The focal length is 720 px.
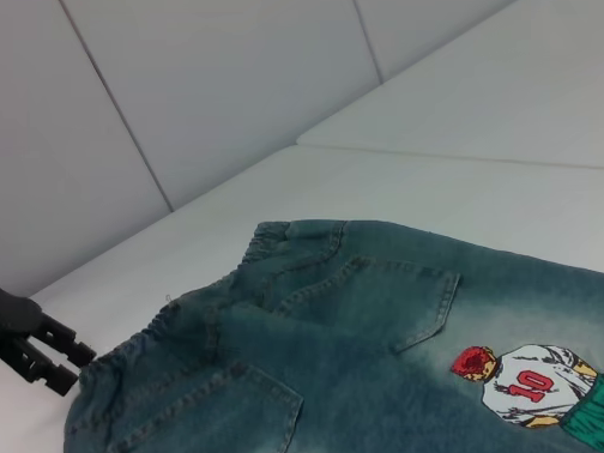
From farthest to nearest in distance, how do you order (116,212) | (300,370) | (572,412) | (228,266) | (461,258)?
(116,212) > (228,266) > (461,258) > (300,370) > (572,412)

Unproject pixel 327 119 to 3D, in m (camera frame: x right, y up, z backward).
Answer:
(0.038, 0.159, -1.081)

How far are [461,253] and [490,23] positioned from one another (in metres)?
0.750

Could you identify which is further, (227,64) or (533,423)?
(227,64)

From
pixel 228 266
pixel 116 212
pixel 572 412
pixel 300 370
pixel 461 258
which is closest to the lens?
pixel 572 412

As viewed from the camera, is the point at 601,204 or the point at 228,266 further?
the point at 228,266

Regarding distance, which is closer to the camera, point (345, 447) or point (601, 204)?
point (345, 447)

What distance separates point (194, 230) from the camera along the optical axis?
34.58 inches

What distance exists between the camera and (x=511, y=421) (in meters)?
0.390

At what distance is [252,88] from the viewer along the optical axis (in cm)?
102.0

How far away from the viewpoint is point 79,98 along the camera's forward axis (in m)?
0.915

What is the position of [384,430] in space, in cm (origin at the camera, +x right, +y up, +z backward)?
(4.6, -11.5, -40.2)

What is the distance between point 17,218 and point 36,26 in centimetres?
22.8

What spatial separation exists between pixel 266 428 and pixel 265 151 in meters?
0.638

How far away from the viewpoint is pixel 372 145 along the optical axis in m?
0.900

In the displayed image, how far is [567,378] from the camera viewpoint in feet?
1.321

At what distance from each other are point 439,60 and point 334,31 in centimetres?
17.5

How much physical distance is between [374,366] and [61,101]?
2.027ft

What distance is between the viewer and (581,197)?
1.903ft

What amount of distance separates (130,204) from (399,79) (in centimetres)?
44.6

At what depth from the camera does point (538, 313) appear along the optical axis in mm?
460

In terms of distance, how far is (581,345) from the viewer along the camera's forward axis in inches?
16.56

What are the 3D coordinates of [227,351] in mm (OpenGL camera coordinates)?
(-57, -96, -555)
